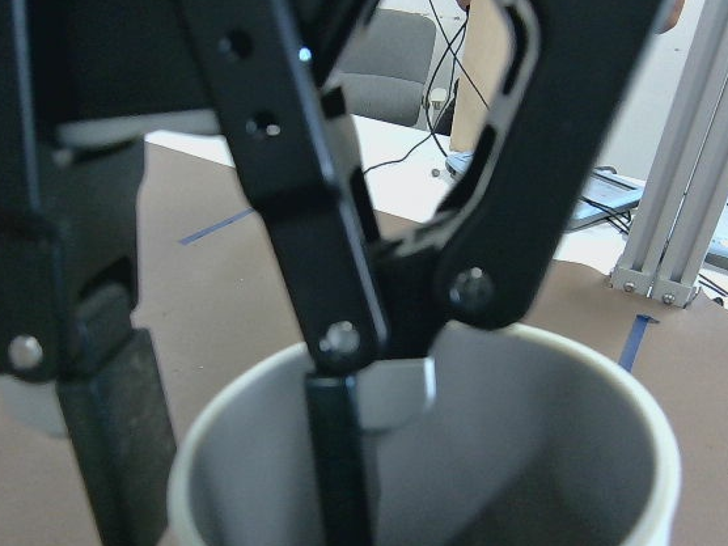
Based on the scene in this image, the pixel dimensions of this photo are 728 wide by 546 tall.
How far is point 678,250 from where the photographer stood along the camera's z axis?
1.675 feet

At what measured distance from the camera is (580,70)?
0.075 m

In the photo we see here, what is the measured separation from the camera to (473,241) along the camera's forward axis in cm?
8.5

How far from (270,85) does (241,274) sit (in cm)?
46.8

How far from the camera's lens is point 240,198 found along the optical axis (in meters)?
0.688

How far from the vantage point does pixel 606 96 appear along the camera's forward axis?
0.076 metres

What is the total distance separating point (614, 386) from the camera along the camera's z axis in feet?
0.381

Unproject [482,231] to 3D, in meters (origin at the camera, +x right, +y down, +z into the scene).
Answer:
(0.016, -0.006, 0.084)

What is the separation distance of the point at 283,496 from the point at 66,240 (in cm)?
7.3

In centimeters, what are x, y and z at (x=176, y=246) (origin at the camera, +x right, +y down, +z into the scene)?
(-17.8, -2.5, 57.4)

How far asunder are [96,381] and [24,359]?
1.1 cm

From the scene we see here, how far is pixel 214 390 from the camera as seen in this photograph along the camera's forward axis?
398mm

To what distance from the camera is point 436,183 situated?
106.7 centimetres

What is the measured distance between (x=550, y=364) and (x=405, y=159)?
1.078m

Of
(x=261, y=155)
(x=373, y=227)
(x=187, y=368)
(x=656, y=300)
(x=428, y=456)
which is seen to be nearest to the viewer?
(x=261, y=155)

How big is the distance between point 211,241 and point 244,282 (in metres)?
0.086

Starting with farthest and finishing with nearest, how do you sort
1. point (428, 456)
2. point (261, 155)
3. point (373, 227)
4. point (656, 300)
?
point (656, 300)
point (428, 456)
point (373, 227)
point (261, 155)

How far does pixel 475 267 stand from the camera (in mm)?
86

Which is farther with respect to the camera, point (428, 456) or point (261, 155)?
point (428, 456)

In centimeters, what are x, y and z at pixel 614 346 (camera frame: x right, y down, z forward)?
(19.8, 5.8, 47.9)

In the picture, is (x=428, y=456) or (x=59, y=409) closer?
(x=59, y=409)

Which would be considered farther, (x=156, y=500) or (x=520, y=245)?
(x=156, y=500)

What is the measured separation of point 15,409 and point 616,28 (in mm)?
109
